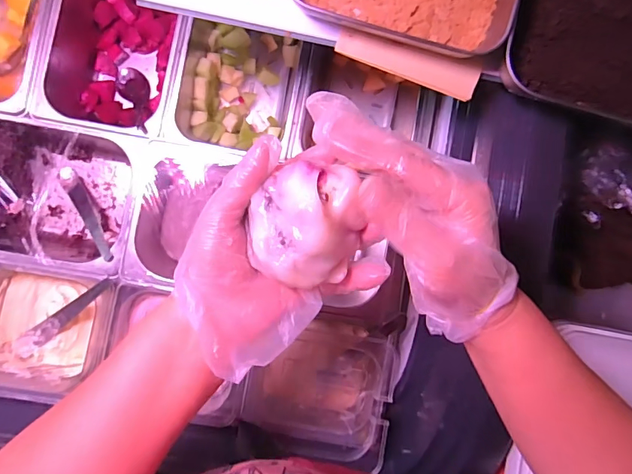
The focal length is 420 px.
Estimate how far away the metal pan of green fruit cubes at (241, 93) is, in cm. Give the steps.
Edges: (174, 85), (291, 107)
True size ≈ 16.2 cm
Size in pixels = √((291 − 174)² + (107 − 85)²) = 119 px
Depth = focal length × true size / size in pixels = 420 × 16.2 / 119 = 57.2 cm
